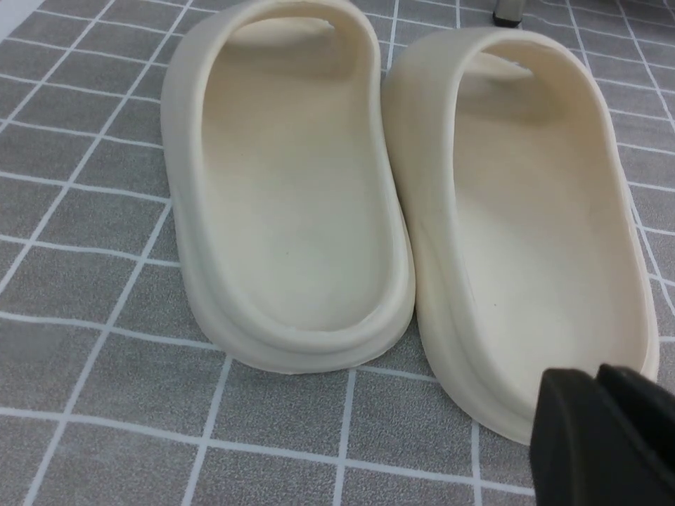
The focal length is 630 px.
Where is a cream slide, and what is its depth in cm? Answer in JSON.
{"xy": [524, 204], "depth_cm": 30.0}
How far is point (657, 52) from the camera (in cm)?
48.6
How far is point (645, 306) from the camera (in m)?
0.240
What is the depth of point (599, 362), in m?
0.235
